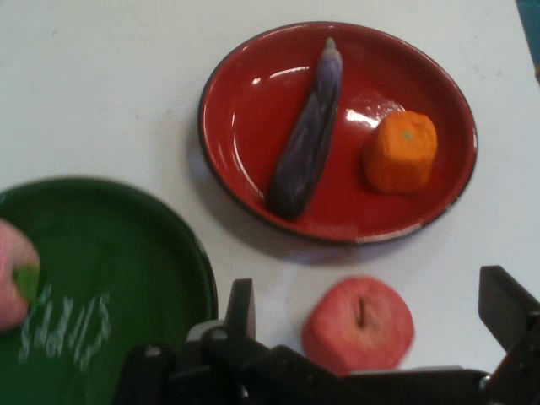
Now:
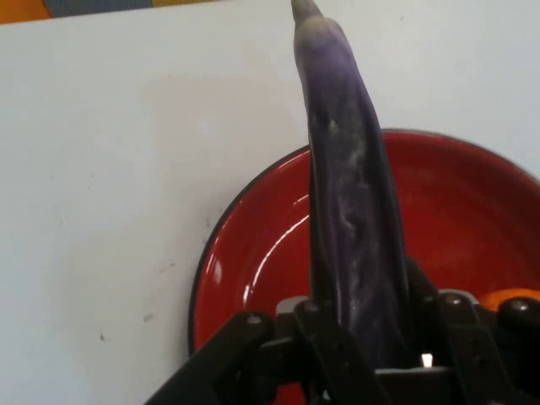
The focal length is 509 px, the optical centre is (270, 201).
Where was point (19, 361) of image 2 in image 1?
[75, 119]
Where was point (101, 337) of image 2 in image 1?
[136, 117]
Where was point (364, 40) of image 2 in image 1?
out of view
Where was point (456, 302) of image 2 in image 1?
on the gripper
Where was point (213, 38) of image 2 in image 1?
out of view
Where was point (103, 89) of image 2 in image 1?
out of view
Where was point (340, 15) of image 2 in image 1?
out of view
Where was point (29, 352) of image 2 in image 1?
[83, 115]
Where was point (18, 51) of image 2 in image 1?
out of view
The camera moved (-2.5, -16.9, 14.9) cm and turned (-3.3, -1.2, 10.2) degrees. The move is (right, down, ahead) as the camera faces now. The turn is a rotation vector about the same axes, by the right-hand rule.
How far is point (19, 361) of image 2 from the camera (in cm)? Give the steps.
In image 1: (75, 119)
Lens distortion: small
Without the rotation = (75, 119) rotated by (3.3, 1.2, -10.2) degrees = (71, 125)
Parallax in y = 125 - 361 = -236 px
Pixels from centre = 125 - 201 = -76 px
Depth = (focal length * move down - pixels from centre * move ahead) / parallax = (509 * (-16.9) - (-76) * 14.9) / (-236) = (-8602.1 - (-1132.4)) / (-236) = -7469.7 / (-236) = 31.7 cm
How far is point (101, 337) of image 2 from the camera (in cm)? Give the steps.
In image 1: (136, 117)
Lens distortion: small
Without the rotation = (136, 117) rotated by (3.3, 1.2, -10.2) degrees = (131, 112)
Parallax in y = 112 - 337 = -225 px
Pixels from centre = 112 - 201 = -89 px
Depth = (focal length * move down - pixels from centre * move ahead) / parallax = (509 * (-16.9) - (-89) * 14.9) / (-225) = (-8602.1 - (-1326.1)) / (-225) = -7276 / (-225) = 32.3 cm
